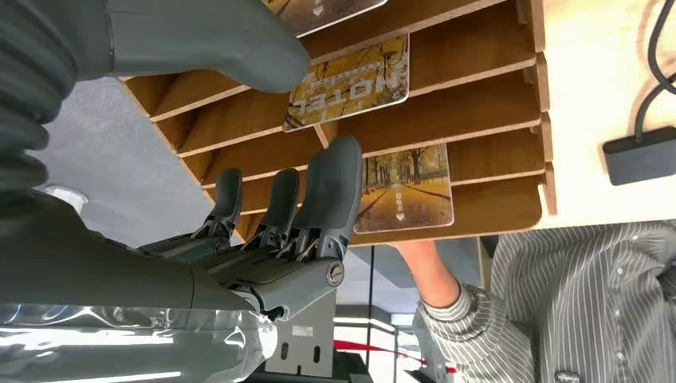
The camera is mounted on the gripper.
Relative to the camera, the surface at [625, 279] sits at a depth of fifty-four centimetres.
